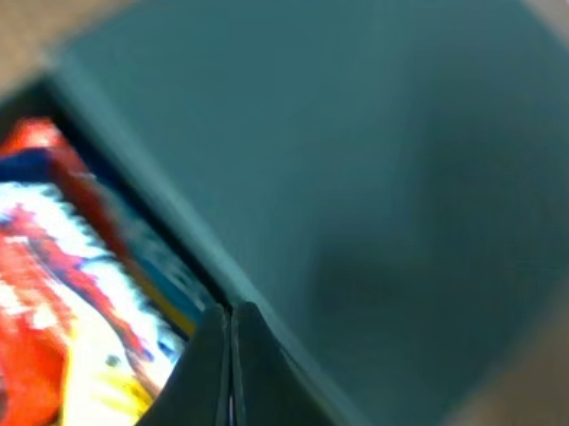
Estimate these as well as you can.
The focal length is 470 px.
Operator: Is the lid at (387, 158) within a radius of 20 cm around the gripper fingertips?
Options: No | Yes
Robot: Yes
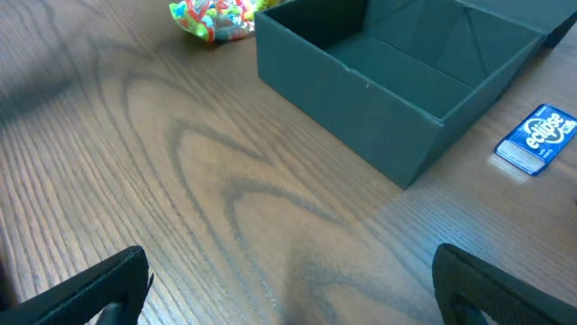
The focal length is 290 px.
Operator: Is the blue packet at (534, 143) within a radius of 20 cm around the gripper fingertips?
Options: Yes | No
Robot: No
